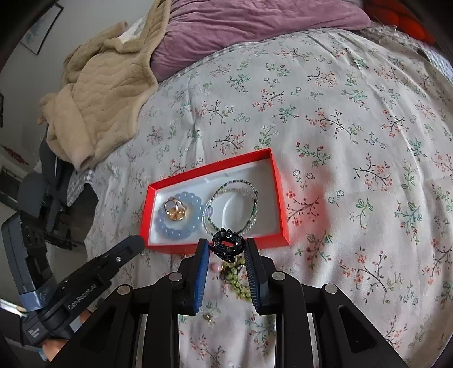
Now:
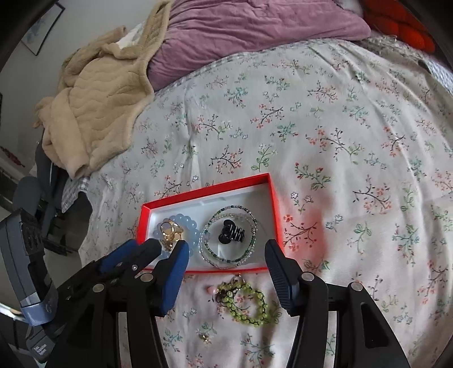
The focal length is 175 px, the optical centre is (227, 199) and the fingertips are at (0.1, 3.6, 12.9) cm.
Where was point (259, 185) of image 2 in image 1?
[261, 161]
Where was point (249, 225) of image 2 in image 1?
[251, 198]
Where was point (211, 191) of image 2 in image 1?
[215, 168]
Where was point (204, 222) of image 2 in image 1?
[207, 197]
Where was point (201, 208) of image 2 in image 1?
[205, 185]
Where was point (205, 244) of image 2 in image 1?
[208, 218]
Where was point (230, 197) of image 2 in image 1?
[233, 173]
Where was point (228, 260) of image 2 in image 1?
[230, 231]
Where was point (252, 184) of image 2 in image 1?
[255, 160]
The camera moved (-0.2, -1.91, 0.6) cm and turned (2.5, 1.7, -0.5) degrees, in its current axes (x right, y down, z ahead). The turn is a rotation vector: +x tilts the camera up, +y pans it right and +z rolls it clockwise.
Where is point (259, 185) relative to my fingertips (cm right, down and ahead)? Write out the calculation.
Match in image 1: (261, 161)
Lens distortion: too large to triangulate
Estimated depth ≈ 18.2 cm
Right of the camera = (x − centre x) × depth / focal length = (259 − 227) × 18.2 / 175 = 3.3 cm
Down from the camera = (y − centre y) × depth / focal length = (185 − 199) × 18.2 / 175 = -1.5 cm
Offset = (right, down, depth) − fingertips = (3.3, -1.5, 18.2) − (0.1, 3.6, 12.9) = (3.2, -5.1, 5.3) cm
Between the fingers? no
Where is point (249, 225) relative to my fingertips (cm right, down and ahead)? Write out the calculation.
Match in image 1: (251, 198)
Lens distortion: small
Without the rotation = (251, 198) rotated by (-2.5, -1.7, 0.5) degrees = (246, 206)
Disparity in y = 206 − 225 = -19 px
Pixels from centre = 206 − 199 = 7 px
Depth = (focal length × move down − pixels from centre × move ahead) / disparity = (175 × (-1.91) − 7 × 0.6) / (-19) = (-334.25 − 4.2) / (-19) = -338.45 / (-19) = 17.8 cm
Right of the camera = (x − centre x) × depth / focal length = (249 − 227) × 17.8 / 175 = 2.2 cm
Down from the camera = (y − centre y) × depth / focal length = (225 − 199) × 17.8 / 175 = 2.6 cm
Offset = (right, down, depth) − fingertips = (2.2, 2.6, 17.8) − (0.1, 3.6, 12.9) = (2.1, -1.0, 4.9) cm
Between the fingers? no
